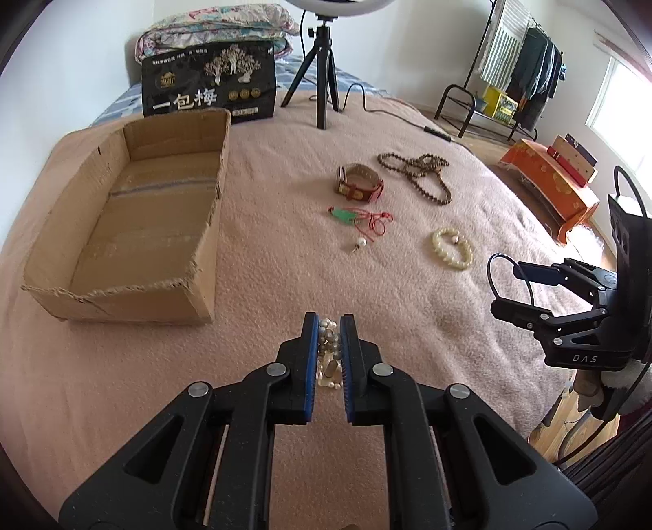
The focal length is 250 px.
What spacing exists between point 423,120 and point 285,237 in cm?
56.6

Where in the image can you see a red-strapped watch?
[360, 186]

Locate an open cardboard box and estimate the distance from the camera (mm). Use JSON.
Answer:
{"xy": [204, 253], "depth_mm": 134}

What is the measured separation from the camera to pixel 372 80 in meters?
1.549

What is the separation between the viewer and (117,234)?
0.186 m

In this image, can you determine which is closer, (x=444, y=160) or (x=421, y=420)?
(x=421, y=420)

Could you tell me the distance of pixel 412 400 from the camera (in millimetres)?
63

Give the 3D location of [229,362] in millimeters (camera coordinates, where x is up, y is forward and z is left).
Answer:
(-72, 152, 67)

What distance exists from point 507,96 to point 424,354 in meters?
2.430

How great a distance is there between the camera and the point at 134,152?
0.252 m

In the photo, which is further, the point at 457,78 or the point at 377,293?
the point at 457,78

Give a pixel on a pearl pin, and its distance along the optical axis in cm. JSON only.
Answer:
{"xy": [361, 244], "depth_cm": 23.3}

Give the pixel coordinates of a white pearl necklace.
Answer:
[328, 347]

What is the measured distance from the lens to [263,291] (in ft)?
0.622

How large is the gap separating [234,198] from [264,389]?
0.727 ft

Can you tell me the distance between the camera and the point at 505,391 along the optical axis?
0.162m

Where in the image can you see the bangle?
(491,273)

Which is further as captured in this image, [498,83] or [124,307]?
[498,83]

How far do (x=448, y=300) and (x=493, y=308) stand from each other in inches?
2.07

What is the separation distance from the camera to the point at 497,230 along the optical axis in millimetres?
307

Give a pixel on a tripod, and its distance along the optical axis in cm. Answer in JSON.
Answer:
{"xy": [322, 82], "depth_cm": 36.6}

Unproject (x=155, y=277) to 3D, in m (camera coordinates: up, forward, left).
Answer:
(-0.016, 0.170, 0.141)

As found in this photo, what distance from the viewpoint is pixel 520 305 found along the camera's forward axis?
0.480 ft
